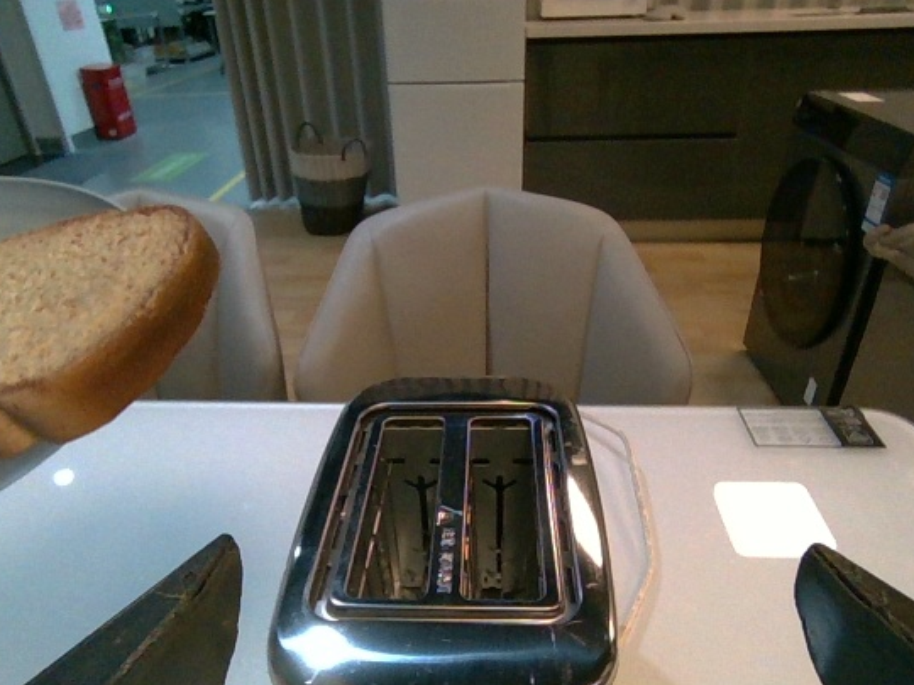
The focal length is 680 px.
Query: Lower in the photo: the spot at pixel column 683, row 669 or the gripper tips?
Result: the spot at pixel column 683, row 669
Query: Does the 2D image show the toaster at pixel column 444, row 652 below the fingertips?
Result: yes
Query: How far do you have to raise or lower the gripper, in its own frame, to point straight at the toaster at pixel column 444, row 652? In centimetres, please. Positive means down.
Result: 15
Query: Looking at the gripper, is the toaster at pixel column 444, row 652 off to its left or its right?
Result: left
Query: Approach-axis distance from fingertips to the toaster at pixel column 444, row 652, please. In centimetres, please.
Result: 11
